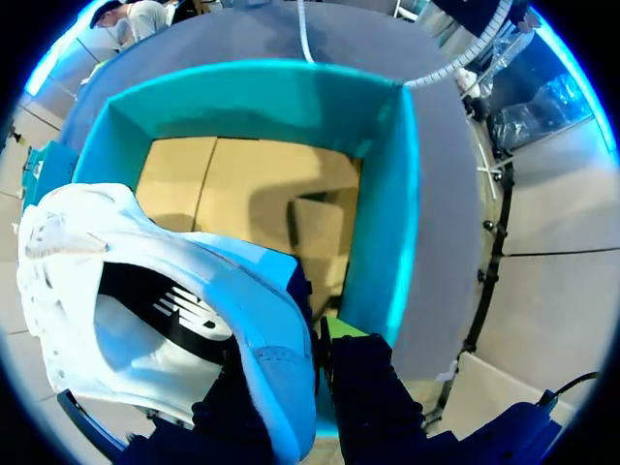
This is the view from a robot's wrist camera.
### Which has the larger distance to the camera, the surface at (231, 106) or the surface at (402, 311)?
surface at (231, 106)

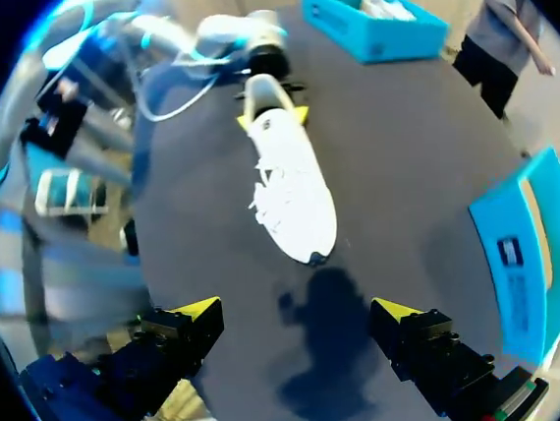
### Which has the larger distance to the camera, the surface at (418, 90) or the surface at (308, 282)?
surface at (418, 90)

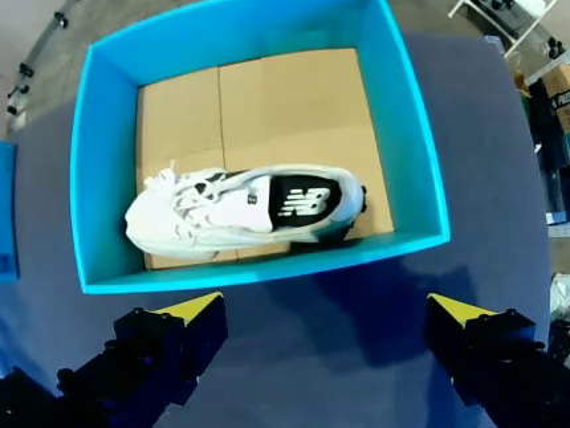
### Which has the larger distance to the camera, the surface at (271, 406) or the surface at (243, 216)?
surface at (271, 406)

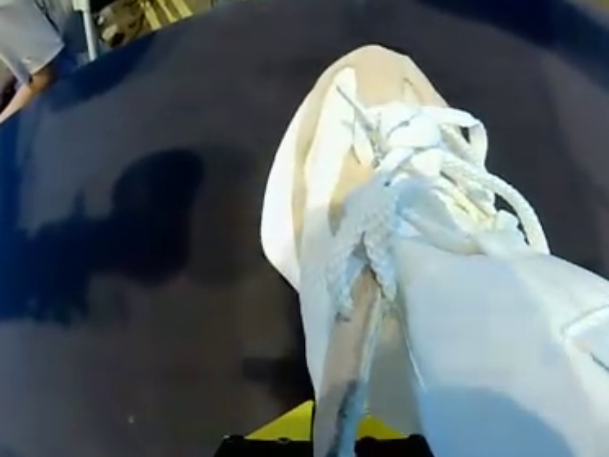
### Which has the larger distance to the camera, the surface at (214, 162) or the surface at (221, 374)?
surface at (214, 162)

